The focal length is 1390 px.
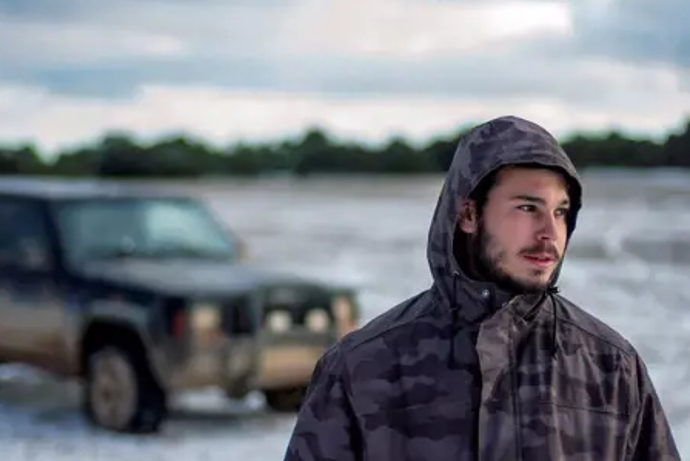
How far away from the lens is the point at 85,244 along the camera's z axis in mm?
9661

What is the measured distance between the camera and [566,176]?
2.65m

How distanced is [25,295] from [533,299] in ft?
24.3

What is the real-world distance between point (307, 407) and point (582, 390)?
0.52 metres

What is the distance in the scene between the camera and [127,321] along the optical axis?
8724 millimetres

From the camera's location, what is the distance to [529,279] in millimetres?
2589

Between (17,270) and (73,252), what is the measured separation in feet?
1.48

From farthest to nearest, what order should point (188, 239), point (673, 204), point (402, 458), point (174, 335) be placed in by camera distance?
point (673, 204) → point (188, 239) → point (174, 335) → point (402, 458)

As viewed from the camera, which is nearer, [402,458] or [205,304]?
[402,458]

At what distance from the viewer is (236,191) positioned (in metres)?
59.7

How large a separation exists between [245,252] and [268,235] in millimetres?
24930

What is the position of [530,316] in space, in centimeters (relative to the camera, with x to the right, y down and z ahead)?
(35, 16, 262)

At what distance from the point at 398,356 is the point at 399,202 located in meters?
53.5

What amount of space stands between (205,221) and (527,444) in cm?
809

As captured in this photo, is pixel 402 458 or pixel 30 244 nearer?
pixel 402 458

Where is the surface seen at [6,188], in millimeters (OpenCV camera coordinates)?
(-2483, -305, 10192)

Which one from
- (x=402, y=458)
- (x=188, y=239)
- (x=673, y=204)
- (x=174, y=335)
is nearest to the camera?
(x=402, y=458)

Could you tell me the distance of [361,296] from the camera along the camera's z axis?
18.3 m

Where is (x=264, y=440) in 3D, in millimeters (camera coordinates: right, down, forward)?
(-511, 1323, 8764)

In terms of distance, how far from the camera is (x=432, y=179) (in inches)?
1786

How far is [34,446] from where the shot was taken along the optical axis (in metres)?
8.47

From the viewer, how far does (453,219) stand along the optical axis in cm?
260

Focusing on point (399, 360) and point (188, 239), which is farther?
point (188, 239)
